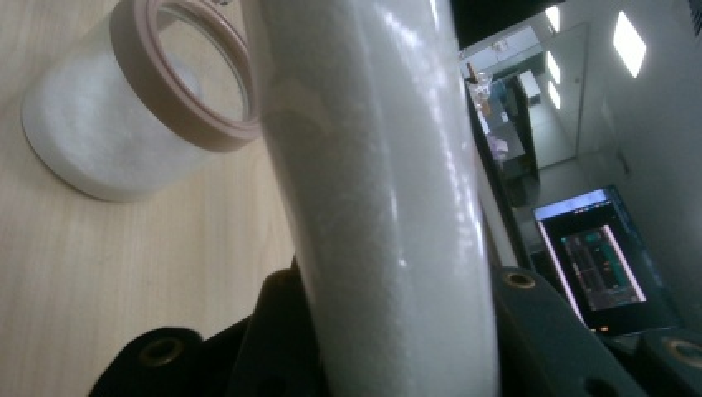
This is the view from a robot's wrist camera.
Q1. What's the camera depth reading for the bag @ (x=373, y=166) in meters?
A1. 0.06

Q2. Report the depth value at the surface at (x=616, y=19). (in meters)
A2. 2.72

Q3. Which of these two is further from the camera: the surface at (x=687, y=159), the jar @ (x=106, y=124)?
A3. surface at (x=687, y=159)

